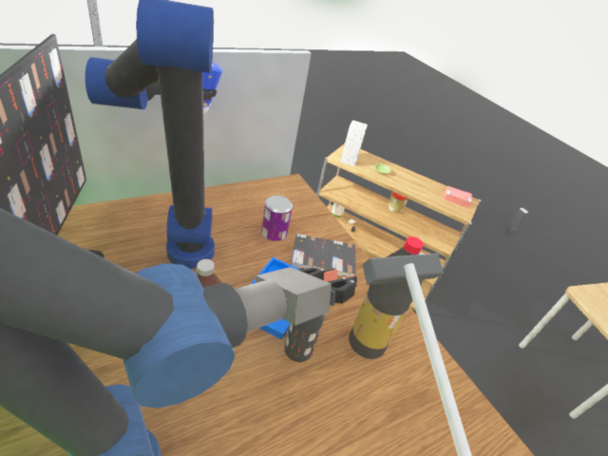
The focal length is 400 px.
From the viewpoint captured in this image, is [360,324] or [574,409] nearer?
[360,324]

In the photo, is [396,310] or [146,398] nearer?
[146,398]

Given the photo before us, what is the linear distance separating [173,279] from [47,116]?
2.010ft

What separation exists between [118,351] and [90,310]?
0.184 feet

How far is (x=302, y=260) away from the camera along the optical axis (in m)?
1.048

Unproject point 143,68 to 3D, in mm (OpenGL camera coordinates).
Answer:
(-257, 255, -638)

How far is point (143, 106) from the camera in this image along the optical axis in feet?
2.682

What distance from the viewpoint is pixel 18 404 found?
0.366 meters

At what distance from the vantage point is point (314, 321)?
75.7 cm

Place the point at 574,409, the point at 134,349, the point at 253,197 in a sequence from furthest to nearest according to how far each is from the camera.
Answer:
the point at 574,409
the point at 253,197
the point at 134,349

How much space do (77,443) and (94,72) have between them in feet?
2.066

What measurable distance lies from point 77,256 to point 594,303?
216.1 centimetres

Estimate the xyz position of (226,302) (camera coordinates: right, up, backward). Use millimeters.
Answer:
(-82, -79, -422)

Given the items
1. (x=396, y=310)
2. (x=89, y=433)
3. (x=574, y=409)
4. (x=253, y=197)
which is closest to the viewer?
(x=89, y=433)

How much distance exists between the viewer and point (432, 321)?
7.163 feet

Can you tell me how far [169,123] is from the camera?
67.6 centimetres

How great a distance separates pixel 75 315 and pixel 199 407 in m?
0.501

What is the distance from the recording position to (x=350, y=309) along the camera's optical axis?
3.185 feet

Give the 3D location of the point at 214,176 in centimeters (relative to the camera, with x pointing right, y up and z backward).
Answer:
(-30.0, 17.3, -132.8)

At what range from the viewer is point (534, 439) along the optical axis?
1764mm

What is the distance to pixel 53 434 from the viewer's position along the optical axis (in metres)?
0.425

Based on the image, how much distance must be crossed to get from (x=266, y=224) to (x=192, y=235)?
0.222 meters

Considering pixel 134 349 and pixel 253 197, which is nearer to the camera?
pixel 134 349
